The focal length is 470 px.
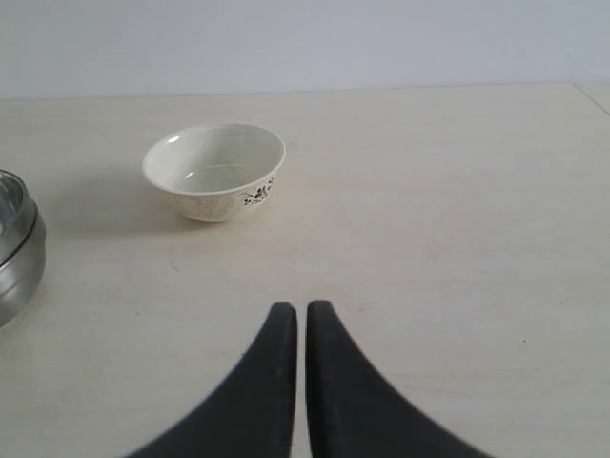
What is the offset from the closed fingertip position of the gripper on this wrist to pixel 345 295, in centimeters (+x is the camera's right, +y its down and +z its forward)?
(3.2, 3.2, 23.1)

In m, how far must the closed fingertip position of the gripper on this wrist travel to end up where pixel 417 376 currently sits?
0.203

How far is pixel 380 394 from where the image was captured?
0.076 m

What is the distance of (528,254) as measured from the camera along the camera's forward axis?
0.386m

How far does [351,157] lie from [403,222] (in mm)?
124

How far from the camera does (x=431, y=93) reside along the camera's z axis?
2.162ft

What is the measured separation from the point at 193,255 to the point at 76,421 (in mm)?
149

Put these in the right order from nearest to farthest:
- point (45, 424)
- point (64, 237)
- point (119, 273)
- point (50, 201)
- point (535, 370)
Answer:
point (45, 424)
point (535, 370)
point (119, 273)
point (64, 237)
point (50, 201)

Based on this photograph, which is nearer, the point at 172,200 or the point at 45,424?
the point at 45,424

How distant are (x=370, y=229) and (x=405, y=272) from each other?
2.28 inches

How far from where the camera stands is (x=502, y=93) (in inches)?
25.91

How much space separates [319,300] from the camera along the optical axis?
347mm

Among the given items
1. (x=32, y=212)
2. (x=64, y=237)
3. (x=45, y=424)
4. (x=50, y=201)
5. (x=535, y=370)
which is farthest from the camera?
(x=50, y=201)

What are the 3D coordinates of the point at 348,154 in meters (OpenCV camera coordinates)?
(0.050, -0.062, 0.524)

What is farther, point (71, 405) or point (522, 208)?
point (522, 208)

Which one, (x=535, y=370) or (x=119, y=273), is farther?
(x=119, y=273)

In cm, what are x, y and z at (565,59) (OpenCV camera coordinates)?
(36.2, -20.8, 65.6)

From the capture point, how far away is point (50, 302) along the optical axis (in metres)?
0.352

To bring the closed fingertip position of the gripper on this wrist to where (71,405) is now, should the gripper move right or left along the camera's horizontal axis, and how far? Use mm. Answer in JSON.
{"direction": "left", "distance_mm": 139}

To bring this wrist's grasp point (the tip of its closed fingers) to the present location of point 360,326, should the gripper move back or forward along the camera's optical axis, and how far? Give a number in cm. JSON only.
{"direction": "forward", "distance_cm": 20.8}

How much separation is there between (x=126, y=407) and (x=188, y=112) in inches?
16.76

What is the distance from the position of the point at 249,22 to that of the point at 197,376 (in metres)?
0.470

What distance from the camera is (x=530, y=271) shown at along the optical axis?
1.214 feet

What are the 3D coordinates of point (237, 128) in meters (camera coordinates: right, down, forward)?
(-0.065, -0.080, 0.463)

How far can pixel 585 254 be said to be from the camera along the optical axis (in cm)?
38.5

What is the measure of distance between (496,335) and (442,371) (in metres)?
0.051

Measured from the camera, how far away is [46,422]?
276 millimetres
